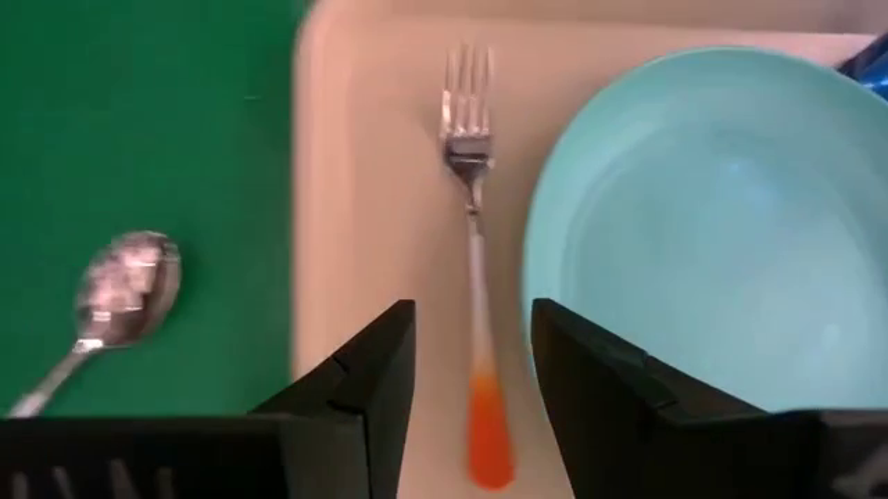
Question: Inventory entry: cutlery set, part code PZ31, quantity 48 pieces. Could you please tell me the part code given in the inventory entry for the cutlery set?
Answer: The part code for the cutlery set is PZ31.

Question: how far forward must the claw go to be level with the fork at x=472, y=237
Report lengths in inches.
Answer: about 4.1 in

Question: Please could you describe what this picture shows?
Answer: A gripper's black fingers are above a pale pinkish tray holding a fork and a light turquoise plate, with a metal spoon on the green surface beside it and a blue object partly visible at the right edge.

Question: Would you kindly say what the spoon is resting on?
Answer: The spoon is resting on the green surface to the left of the tray.

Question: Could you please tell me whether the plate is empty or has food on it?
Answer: It looks empty.

